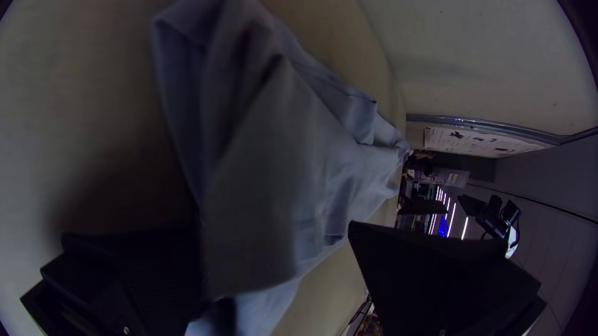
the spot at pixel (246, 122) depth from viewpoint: 0.095 metres.
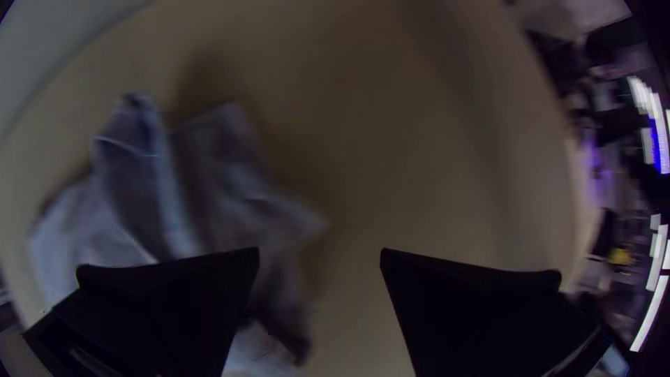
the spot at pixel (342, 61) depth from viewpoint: 0.220 metres.
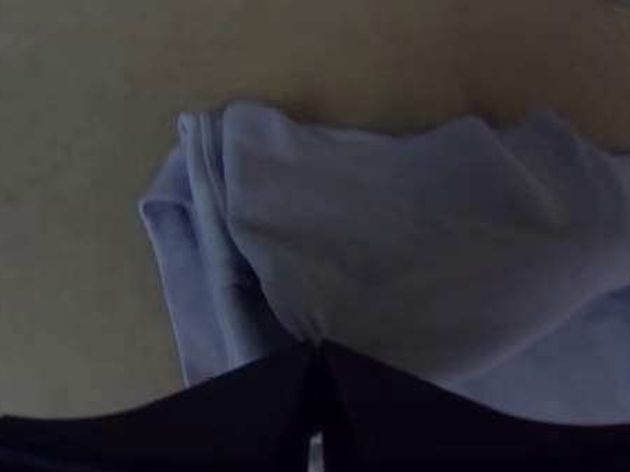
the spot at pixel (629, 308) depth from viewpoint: 0.218 metres.
